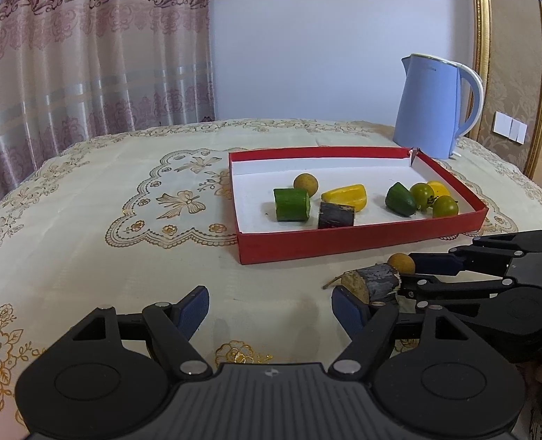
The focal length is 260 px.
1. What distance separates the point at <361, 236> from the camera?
about 22.8 cm
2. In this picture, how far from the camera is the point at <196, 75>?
about 118.5 cm
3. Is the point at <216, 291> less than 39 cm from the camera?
yes
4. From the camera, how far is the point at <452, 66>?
about 38.3 cm
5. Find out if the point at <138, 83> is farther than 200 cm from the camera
no
